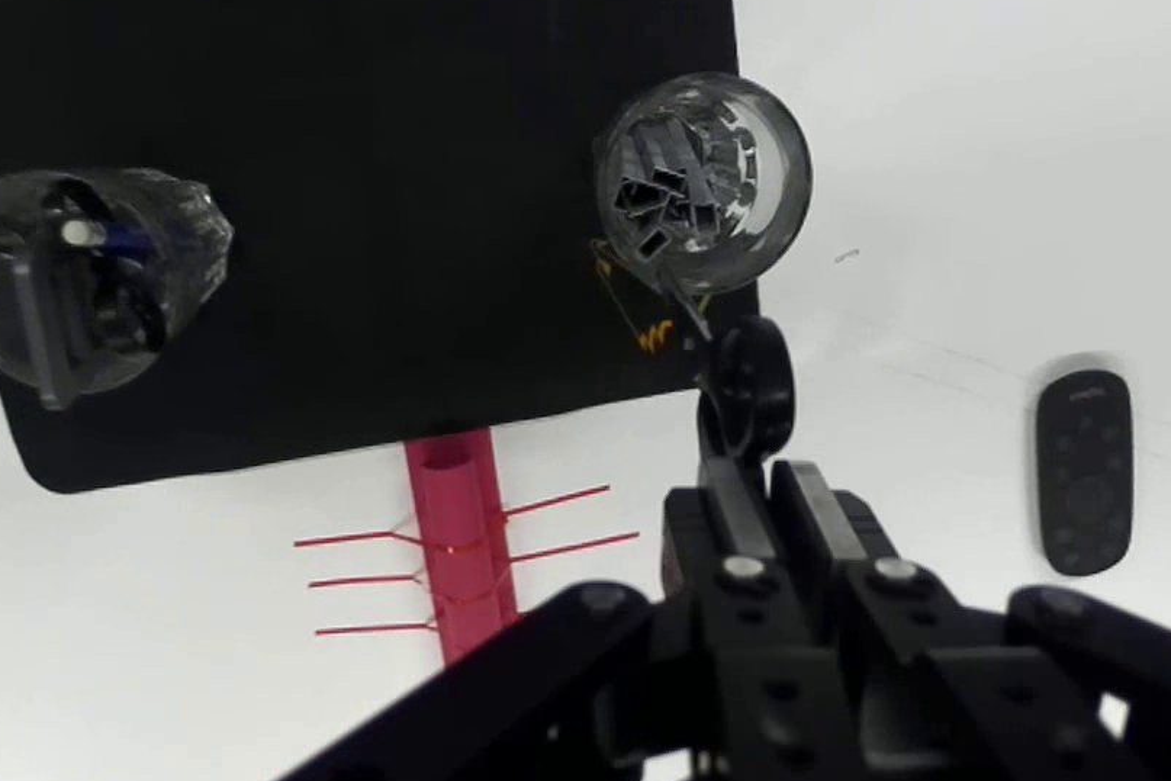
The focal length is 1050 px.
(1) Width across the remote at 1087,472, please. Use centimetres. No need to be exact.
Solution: Roughly 5cm
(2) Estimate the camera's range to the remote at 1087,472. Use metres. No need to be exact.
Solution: Roughly 0.57m
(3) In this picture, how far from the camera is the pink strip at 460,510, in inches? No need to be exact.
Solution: Roughly 20in
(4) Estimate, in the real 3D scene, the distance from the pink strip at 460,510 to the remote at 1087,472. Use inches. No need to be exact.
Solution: Roughly 13in
